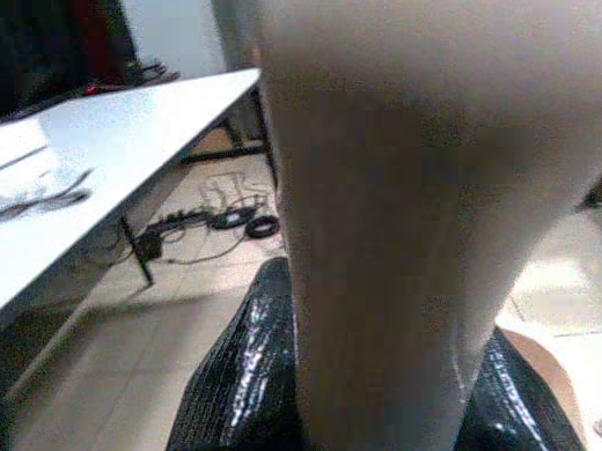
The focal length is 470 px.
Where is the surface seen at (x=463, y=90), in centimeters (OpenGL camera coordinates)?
(1.6, 1.3, -4.6)

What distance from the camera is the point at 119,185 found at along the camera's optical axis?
0.62m

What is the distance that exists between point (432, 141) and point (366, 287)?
1.7 centimetres

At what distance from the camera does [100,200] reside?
58.3cm

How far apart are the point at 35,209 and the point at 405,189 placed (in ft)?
2.12

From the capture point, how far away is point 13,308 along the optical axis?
16.28 inches

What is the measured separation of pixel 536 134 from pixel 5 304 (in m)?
0.46

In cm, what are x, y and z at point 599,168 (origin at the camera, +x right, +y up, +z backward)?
(3.5, 0.7, -5.4)

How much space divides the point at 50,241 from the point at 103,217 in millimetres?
60

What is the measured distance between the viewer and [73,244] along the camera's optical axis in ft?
1.62

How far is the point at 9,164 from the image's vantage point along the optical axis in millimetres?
841

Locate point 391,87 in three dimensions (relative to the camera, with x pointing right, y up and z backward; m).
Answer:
(0.009, 0.014, -0.047)

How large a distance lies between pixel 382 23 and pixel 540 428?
0.163 feet

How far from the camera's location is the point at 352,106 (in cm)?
4.8

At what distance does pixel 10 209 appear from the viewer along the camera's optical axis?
0.61m

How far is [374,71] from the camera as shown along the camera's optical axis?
1.84 inches

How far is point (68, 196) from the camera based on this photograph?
2.025 ft

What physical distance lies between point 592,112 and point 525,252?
1.7 centimetres
